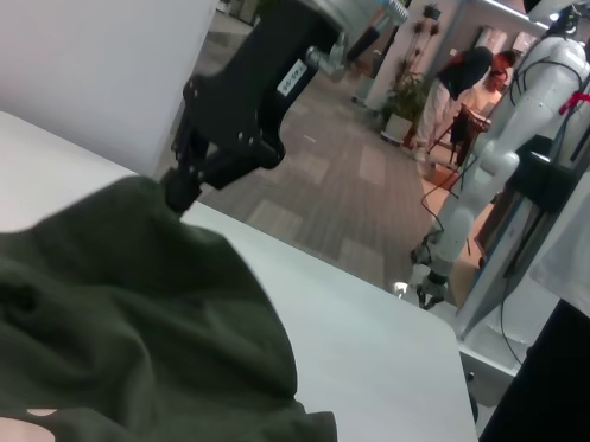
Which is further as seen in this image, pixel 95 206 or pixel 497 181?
pixel 497 181

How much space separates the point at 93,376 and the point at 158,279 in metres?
0.094

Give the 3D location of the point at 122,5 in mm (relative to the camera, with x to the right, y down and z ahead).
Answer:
(-193, -242, 820)

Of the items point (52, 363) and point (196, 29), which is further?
point (196, 29)

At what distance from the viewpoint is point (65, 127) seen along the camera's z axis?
866mm

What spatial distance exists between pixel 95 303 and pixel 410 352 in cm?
34.7

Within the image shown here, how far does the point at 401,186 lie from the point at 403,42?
2.049m

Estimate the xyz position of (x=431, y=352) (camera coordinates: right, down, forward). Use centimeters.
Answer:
(13.3, 12.9, 70.6)

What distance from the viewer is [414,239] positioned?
4012mm

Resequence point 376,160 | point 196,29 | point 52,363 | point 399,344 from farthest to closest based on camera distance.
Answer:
point 376,160, point 196,29, point 399,344, point 52,363

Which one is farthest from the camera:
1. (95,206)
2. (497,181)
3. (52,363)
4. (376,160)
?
(376,160)

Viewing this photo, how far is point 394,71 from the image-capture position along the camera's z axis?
23.274ft

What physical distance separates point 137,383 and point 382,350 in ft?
1.030

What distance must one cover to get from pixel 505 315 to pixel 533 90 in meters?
0.660

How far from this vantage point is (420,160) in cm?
672.9

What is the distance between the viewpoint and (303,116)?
6189 millimetres

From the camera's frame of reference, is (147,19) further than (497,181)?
No

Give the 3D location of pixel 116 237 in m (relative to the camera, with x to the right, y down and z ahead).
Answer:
(-0.116, 0.011, 0.469)

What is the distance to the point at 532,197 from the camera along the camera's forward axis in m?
2.015

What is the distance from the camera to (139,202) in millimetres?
467

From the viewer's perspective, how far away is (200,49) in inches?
32.66

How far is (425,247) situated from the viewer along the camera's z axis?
2.231 metres

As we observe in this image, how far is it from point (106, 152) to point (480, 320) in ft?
5.107
